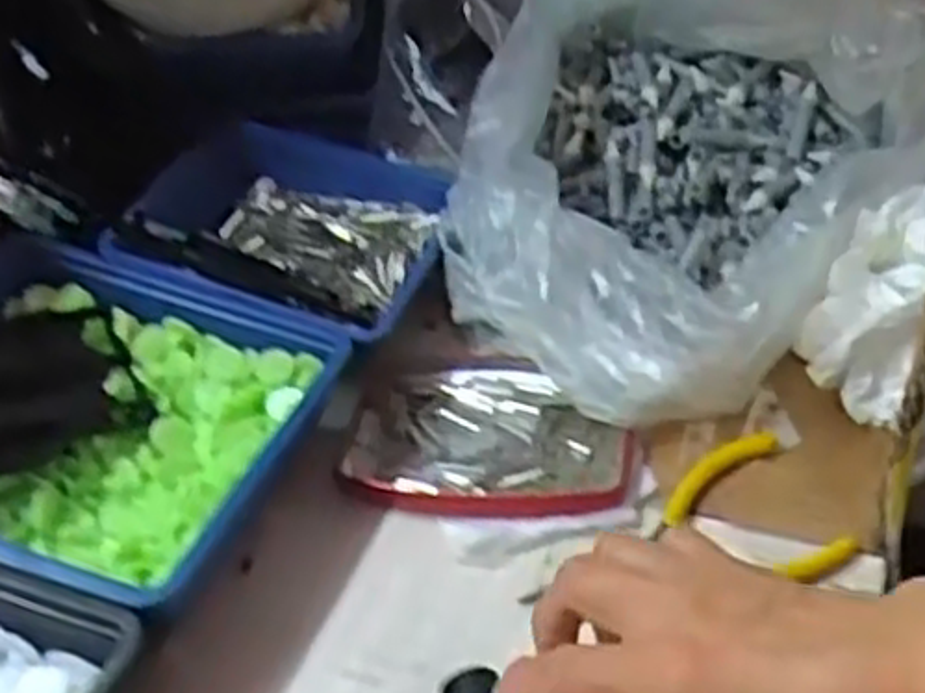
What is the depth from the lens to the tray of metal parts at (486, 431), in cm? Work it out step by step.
Edges: (346, 450), (638, 450)
True size across the view ≈ 12.6 cm
Size in the image = 638 − 346 = 292 px
Focal length ≈ 1200 px
Distance from the camera = focal length × true size ÷ size in the image = 1200 × 12.6 ÷ 292 = 51.8 cm
